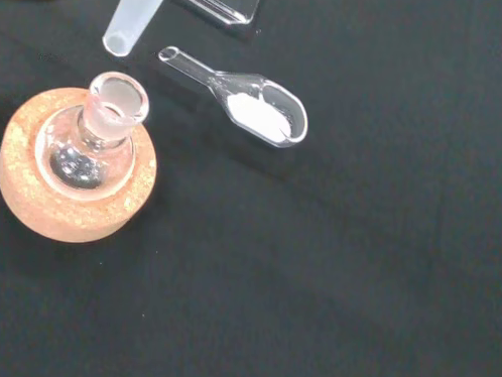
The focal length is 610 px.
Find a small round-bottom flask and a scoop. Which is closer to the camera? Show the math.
Small round-bottom flask: at (84, 141), depth ~ 29.5 cm
Scoop: at (256, 103), depth ~ 40.6 cm
Compare the depths: 29.5 < 40.6
Answer: small round-bottom flask
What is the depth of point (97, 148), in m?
0.297
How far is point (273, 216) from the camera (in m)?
0.398
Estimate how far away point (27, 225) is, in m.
0.326
